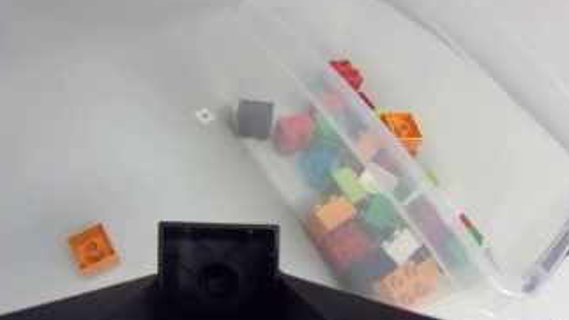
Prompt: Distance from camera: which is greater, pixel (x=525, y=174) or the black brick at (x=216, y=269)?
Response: pixel (x=525, y=174)

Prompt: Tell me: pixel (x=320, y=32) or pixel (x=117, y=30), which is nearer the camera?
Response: pixel (x=320, y=32)

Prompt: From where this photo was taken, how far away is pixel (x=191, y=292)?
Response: approximately 9.7cm

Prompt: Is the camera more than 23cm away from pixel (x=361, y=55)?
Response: yes

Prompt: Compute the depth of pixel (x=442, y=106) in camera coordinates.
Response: approximately 33.5cm

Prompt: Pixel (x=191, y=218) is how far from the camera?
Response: approximately 32.7cm

